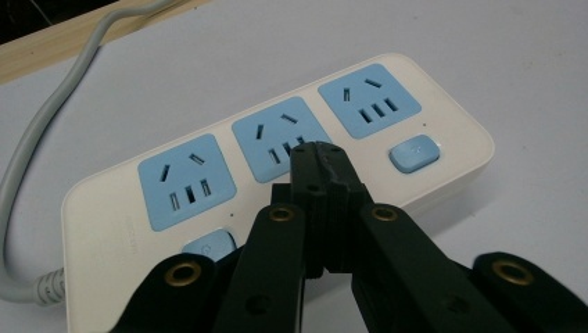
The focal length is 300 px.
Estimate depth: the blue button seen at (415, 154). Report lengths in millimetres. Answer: 113 mm
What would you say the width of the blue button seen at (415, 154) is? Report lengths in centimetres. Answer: 1.1 cm
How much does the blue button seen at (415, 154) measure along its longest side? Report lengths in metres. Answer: 0.018 m
